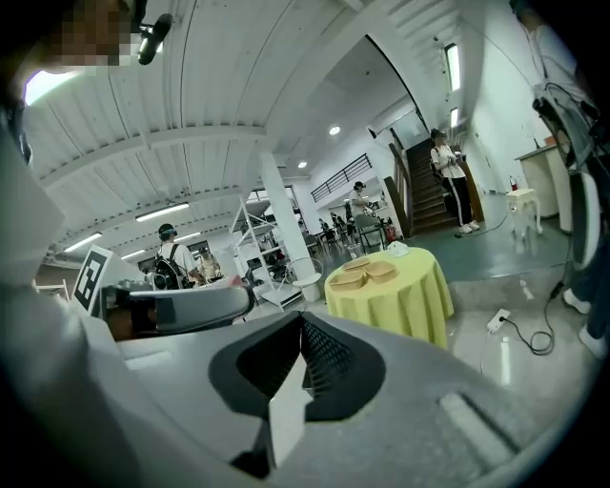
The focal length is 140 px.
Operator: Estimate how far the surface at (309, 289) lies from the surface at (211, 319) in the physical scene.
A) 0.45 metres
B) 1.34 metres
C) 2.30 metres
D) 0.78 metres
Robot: C
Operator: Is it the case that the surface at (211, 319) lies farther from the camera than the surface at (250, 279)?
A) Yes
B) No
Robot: B
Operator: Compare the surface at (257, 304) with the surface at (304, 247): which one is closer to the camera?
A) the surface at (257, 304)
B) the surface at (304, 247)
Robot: B
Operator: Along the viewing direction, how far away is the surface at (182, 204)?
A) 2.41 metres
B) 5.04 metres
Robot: A
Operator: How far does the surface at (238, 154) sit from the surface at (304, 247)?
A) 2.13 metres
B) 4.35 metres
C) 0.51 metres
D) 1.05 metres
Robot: A
